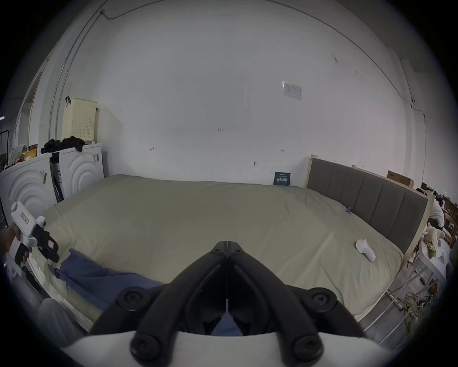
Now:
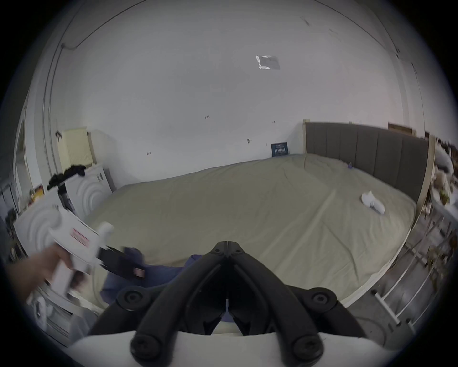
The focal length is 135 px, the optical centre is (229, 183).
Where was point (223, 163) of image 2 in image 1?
[224, 179]
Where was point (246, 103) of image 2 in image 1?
[261, 126]
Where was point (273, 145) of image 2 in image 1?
[276, 173]
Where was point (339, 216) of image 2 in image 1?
[334, 259]
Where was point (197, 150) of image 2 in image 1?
[202, 160]
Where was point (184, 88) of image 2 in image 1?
[206, 94]
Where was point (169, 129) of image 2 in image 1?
[179, 130]
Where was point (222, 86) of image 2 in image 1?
[243, 103]
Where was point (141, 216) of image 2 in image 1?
[131, 216]
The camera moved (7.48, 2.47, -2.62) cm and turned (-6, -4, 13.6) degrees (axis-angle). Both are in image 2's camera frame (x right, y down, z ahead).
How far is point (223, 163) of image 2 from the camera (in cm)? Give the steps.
Same point in image 1: (224, 179)
Lens distortion: small
Without the rotation = (224, 179) rotated by (6, 4, -13.6) degrees = (231, 165)
Shift in x = 231 - 223 = 8 px, too small to triangulate
Estimated depth ~ 126.5 cm
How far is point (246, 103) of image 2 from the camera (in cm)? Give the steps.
Same point in image 1: (261, 126)
Lens distortion: too large to triangulate
Estimated depth ~ 108.4 cm
